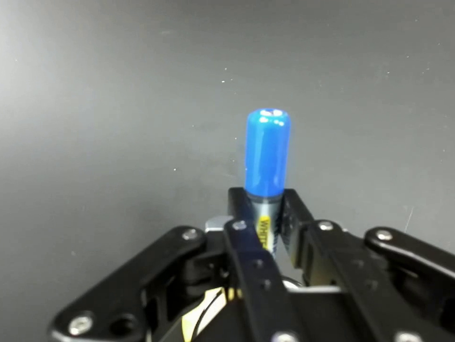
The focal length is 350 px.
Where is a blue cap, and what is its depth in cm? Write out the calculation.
Pixel: (268, 122)
Endpoints: (264, 197), (269, 108)
Size in pixels = √((269 - 264)² + (197 - 108)²) = 89 px
True size ≈ 4.0 cm
Distance from the camera = focal length · true size / size in pixels = 350 · 4.0 / 89 = 15.7 cm
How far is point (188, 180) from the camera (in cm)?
30.6
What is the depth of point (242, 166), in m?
0.316
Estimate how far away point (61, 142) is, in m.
0.292
